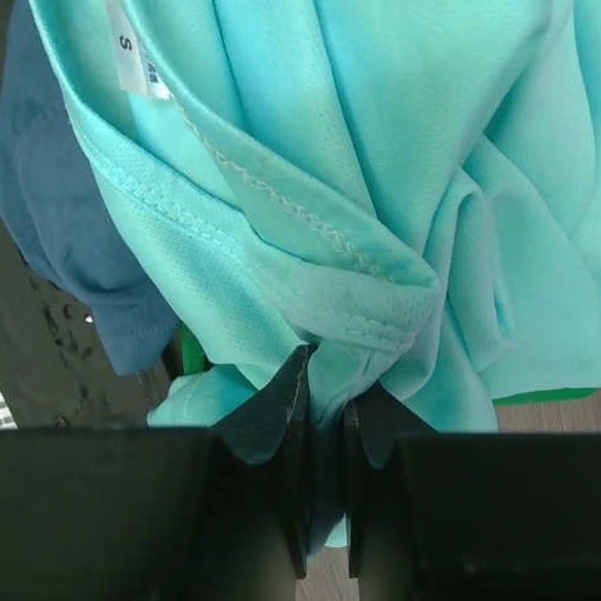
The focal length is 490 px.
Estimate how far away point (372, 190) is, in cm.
11.8
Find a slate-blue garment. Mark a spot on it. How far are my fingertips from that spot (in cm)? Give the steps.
Where the fingertips would meet: pixel (327, 359), depth ≈ 14.9 cm
Slate-blue garment: pixel (40, 182), depth ≈ 18.0 cm
Ahead = object depth − fingertip depth = 18.0 − 14.9 = 3.1 cm
Right of the fingertips ≈ -10.6 cm
Down from the fingertips ≈ -6.2 cm
Straight-line distance = √(ahead² + right² + down²) = √(3.1² + (-10.6)² + (-6.2)²) = 12.7 cm
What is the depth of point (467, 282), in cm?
13.4
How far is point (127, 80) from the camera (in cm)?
12.7
